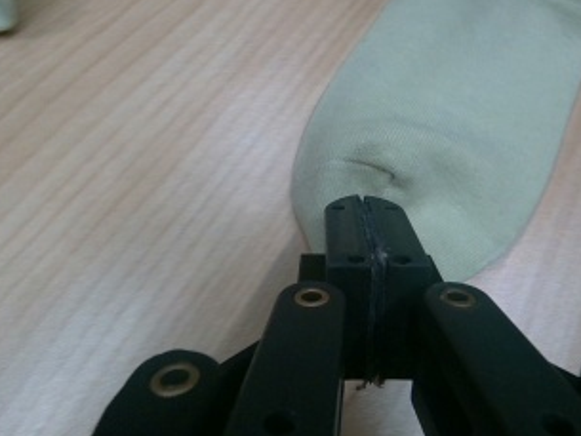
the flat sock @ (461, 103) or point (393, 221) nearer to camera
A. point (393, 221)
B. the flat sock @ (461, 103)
A
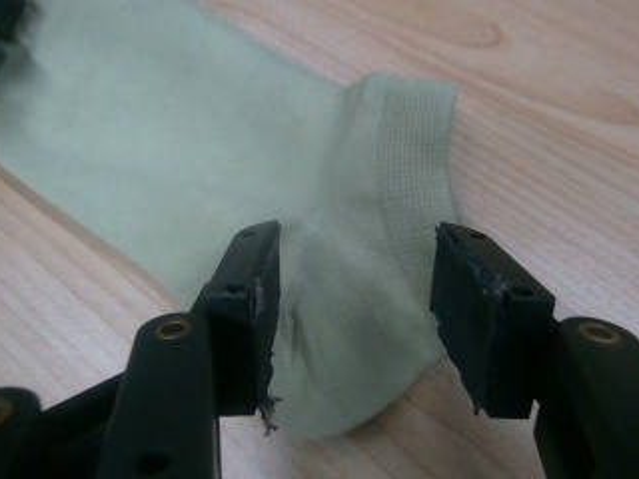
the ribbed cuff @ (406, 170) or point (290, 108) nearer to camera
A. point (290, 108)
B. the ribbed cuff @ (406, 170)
B
